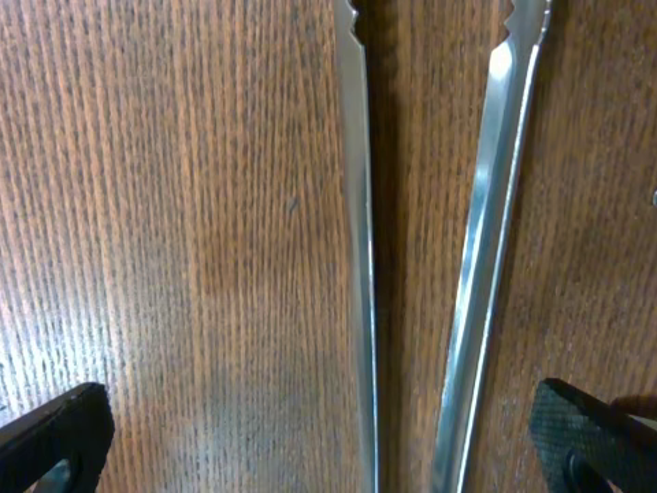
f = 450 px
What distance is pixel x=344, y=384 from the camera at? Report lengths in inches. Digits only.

5.0

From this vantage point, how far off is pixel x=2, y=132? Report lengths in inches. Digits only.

4.0

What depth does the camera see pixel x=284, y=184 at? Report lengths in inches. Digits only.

4.2

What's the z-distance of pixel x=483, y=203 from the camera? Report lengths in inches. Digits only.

4.2

